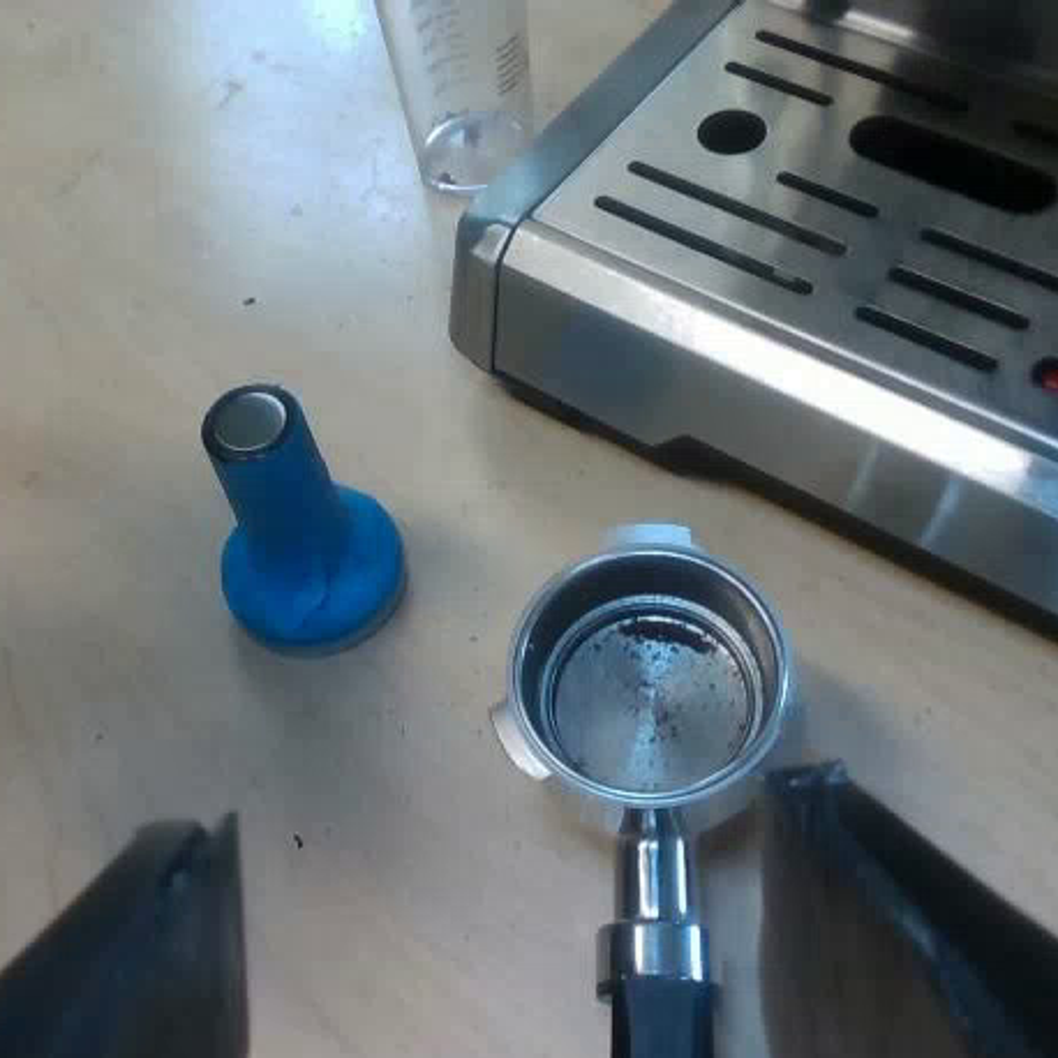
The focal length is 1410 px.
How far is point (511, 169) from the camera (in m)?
0.401
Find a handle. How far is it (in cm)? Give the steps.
Position in the image: (664, 1015)
Edge pixels: (613, 1042), (712, 1042)
Size in the image = 712 - 613 = 99 px
Actual size: about 2.0 cm
Distance = focal length * actual size / size in the image = 1410 * 2.0 / 99 = 28.5 cm
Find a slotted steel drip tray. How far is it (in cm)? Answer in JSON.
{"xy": [862, 264], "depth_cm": 35.7}
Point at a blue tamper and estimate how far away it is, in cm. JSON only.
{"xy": [315, 553], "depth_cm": 36.6}
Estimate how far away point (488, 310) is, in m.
0.393
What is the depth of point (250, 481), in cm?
34.0
